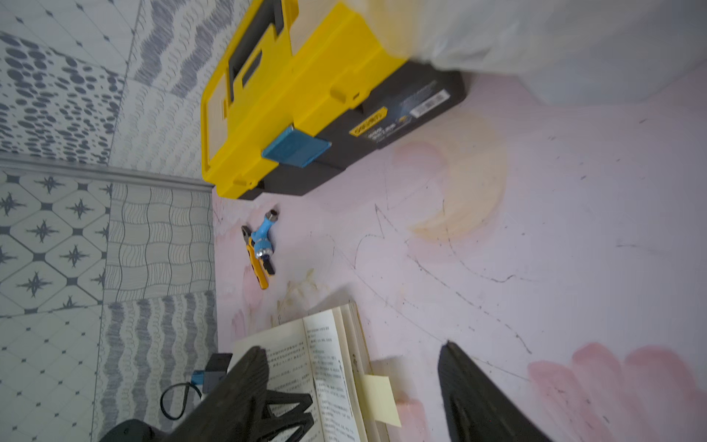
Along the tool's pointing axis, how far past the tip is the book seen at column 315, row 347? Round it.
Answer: 22 cm.
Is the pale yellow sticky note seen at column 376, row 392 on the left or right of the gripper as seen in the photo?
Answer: Right.
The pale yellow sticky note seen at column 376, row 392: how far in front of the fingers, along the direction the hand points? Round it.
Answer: 13 cm.
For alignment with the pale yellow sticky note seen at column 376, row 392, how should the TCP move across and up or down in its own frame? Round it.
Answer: 3 cm to the right and 25 cm down.
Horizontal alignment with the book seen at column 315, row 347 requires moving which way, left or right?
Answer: Left.
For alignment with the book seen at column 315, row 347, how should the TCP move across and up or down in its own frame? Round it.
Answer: 6 cm to the left and 29 cm down.
